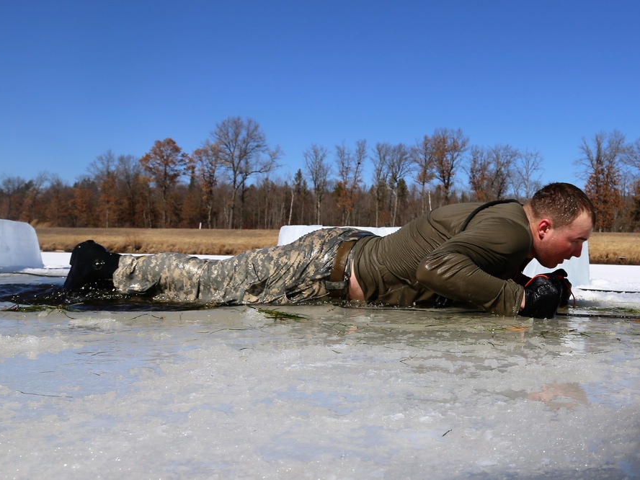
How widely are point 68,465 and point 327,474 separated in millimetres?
528

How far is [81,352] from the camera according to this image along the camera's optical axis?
2.31 meters

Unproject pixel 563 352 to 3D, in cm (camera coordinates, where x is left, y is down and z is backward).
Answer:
(-103, 47, -236)

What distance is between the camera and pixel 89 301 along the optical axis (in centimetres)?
421

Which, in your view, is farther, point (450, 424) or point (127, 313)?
point (127, 313)

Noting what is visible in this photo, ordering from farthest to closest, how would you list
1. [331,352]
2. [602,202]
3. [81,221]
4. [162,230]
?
[81,221] → [602,202] → [162,230] → [331,352]

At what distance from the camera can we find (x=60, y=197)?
79833 mm

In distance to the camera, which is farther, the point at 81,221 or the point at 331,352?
the point at 81,221

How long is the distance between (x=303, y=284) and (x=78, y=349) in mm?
1897

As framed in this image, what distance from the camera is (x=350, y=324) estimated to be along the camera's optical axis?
314 cm

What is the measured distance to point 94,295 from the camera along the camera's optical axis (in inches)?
171

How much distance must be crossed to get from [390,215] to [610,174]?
2706 centimetres

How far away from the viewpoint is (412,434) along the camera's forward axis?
4.39 ft

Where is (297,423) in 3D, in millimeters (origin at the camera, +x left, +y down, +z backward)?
(57, 458, -1409)

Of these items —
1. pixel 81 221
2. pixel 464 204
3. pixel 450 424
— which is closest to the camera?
pixel 450 424

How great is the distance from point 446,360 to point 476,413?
70 cm

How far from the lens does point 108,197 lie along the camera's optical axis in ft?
234

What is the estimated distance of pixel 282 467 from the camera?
3.78ft

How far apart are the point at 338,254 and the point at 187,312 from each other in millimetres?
1089

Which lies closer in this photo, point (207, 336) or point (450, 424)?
point (450, 424)

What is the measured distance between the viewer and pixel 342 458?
1194 mm

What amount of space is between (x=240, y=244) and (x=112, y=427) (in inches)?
994

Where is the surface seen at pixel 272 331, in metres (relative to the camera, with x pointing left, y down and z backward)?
(0.24, 0.47, -2.89)
